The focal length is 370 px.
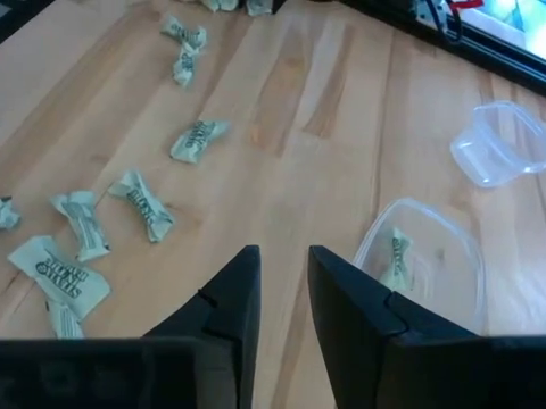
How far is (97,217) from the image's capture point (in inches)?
10.47

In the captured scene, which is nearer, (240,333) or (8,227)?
(240,333)

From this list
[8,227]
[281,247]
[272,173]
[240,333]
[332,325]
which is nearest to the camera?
[240,333]

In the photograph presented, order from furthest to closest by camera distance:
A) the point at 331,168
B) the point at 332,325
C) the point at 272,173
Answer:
the point at 331,168
the point at 272,173
the point at 332,325

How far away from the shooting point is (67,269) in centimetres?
23.5

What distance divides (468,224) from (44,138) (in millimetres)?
401

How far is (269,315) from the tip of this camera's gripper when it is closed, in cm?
17.4

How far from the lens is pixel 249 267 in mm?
89

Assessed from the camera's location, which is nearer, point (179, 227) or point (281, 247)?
point (179, 227)

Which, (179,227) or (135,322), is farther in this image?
(179,227)

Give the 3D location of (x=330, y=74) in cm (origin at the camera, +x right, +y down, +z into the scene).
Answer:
(6.8, -15.6, 44.6)

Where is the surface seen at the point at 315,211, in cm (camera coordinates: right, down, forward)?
(3.7, 0.7, 33.3)

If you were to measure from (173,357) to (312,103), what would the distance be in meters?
0.395

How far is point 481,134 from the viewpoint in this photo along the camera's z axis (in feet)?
1.316

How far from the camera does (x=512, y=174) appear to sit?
40.0 centimetres

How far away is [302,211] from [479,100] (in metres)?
0.356

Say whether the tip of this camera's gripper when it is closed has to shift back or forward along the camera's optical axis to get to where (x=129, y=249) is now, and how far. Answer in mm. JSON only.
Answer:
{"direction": "forward", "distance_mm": 152}

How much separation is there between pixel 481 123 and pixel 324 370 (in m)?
0.308

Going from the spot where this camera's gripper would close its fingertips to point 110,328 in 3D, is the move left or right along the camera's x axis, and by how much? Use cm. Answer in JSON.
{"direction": "left", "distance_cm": 11.0}

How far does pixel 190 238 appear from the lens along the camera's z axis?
11.10 inches

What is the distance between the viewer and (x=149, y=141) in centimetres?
31.5

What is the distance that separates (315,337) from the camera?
274 mm

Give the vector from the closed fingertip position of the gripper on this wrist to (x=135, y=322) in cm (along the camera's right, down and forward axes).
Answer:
(-9.6, 5.9, 13.0)

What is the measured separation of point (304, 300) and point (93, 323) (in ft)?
0.487

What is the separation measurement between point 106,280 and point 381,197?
0.844ft

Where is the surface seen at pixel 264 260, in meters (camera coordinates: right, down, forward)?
(-0.007, 0.044, 0.293)

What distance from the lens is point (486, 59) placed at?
56.3 centimetres
